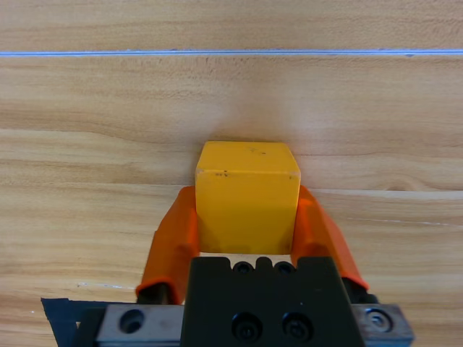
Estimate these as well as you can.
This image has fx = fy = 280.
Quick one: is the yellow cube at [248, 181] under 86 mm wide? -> Yes.
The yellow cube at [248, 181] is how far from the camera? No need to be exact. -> 0.11 m.
